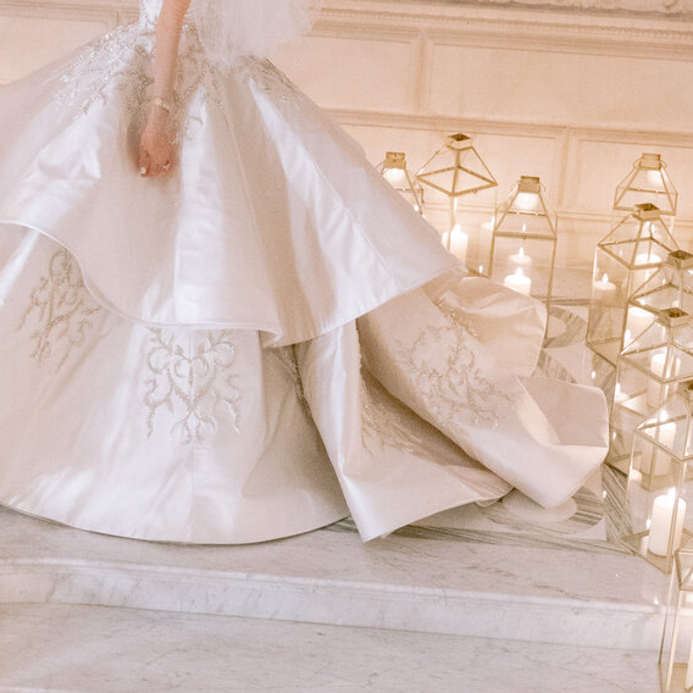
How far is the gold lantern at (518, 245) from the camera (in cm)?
669.5
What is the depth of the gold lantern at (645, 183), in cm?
679.7
